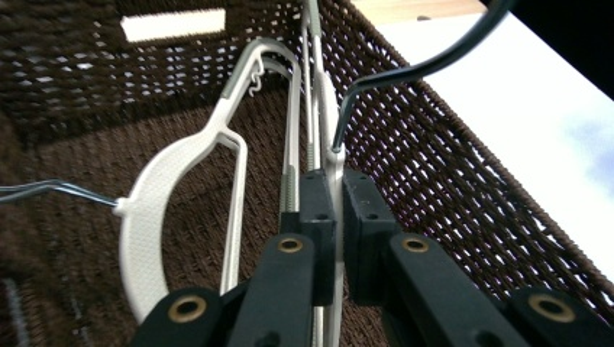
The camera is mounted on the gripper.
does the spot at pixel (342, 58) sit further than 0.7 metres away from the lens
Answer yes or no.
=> No
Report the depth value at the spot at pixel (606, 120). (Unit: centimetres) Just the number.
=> 55.6
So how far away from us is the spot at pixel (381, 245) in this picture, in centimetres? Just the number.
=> 7.8
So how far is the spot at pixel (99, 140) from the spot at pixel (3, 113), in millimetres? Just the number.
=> 58
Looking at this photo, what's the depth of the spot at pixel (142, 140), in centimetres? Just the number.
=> 26.3
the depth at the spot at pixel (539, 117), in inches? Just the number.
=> 19.5
